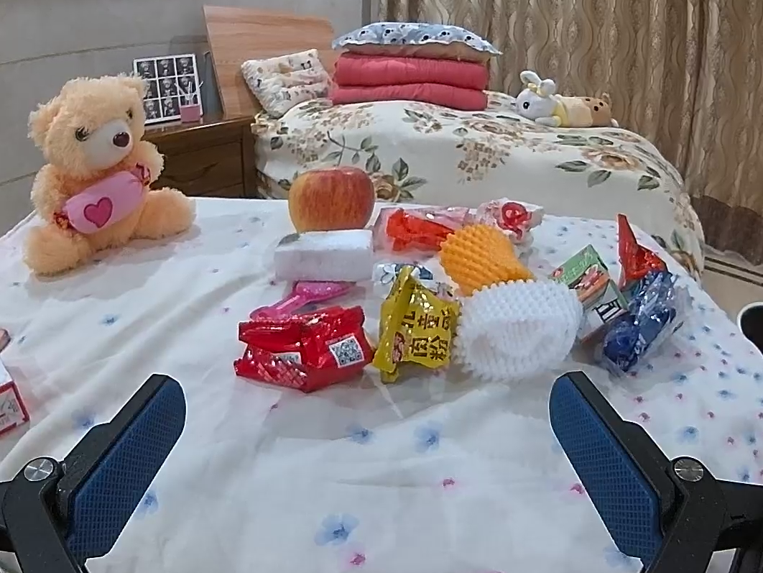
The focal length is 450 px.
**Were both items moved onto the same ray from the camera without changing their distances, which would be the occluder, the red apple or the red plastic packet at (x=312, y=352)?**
the red plastic packet

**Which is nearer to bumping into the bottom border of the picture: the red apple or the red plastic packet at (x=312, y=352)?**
the red plastic packet

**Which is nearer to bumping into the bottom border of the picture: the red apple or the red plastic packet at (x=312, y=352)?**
the red plastic packet

